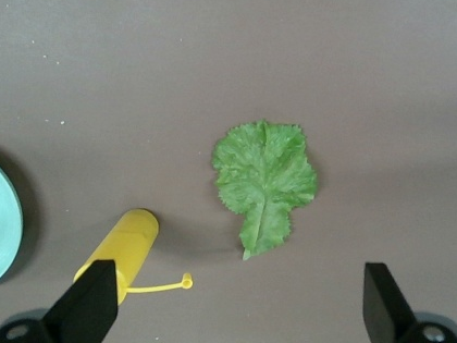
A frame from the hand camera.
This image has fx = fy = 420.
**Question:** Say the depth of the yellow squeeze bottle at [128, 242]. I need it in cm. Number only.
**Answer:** 42.7

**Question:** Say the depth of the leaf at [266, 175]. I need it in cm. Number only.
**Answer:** 49.1

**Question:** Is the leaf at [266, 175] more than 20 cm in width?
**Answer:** No.

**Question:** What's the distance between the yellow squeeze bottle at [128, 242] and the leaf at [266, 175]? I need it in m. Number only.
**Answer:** 0.164

